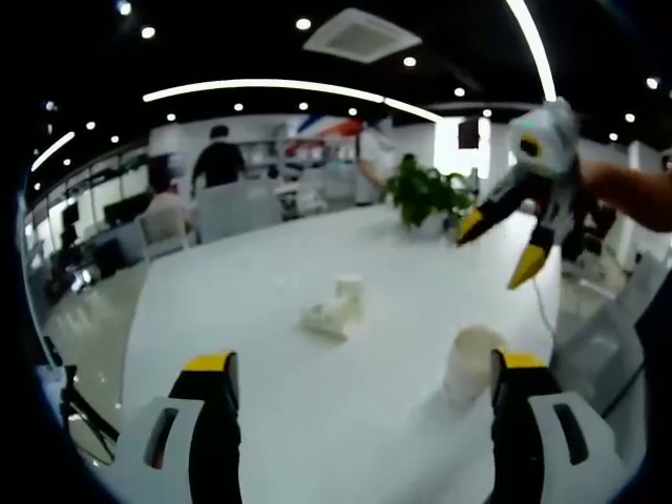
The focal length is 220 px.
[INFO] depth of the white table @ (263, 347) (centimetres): 35
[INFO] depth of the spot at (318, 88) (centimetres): 308
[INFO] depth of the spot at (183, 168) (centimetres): 207
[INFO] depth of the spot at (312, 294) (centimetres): 52
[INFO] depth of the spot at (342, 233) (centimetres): 95
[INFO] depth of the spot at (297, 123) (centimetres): 460
